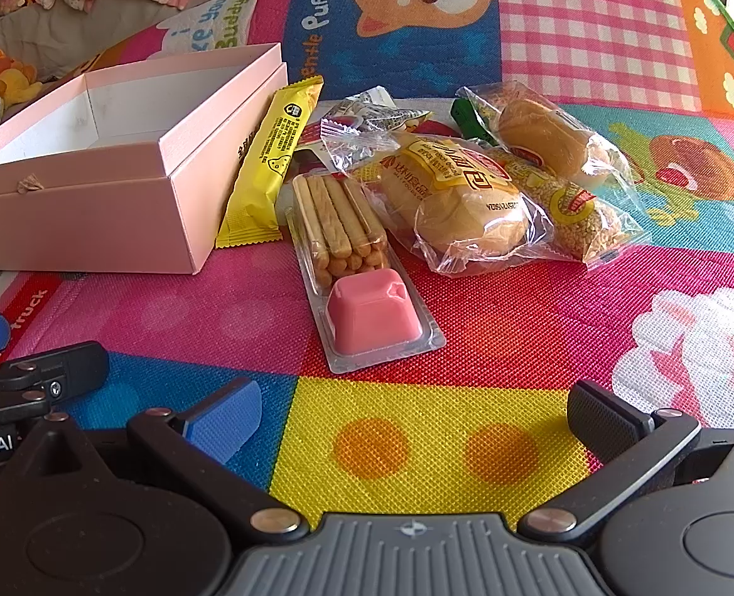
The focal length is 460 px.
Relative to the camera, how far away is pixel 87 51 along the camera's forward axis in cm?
105.5

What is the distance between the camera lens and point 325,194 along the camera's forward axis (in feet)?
0.71

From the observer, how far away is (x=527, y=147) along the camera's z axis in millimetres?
234

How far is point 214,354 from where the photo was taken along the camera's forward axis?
0.580 ft

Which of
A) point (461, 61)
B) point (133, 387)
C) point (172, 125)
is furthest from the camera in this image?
point (461, 61)

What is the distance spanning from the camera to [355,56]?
37.6 cm

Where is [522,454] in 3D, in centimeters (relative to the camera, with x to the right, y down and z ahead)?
(4.8, 5.0, 13.8)

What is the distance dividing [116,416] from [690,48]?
1.713 feet

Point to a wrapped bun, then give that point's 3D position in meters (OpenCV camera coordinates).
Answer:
[458, 206], at (0.036, -0.036, 0.181)

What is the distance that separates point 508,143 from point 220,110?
159 mm

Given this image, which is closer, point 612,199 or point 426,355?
point 426,355

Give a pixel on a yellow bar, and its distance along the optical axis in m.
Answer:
(273, 162), 0.241 m

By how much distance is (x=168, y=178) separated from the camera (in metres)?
0.18

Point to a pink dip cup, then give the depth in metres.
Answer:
(367, 281), 0.172 metres

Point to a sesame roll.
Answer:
[570, 206]

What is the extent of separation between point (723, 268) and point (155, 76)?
0.40m

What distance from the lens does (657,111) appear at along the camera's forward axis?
330 millimetres

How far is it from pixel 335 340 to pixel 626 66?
0.37m

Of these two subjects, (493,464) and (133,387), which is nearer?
(493,464)

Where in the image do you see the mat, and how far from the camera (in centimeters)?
(426, 444), 14.3 centimeters

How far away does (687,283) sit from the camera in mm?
189

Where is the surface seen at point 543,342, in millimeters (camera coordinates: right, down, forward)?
(68, 18, 172)

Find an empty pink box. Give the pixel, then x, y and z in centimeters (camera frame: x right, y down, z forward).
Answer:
[81, 219], at (-13.9, -3.5, 19.4)
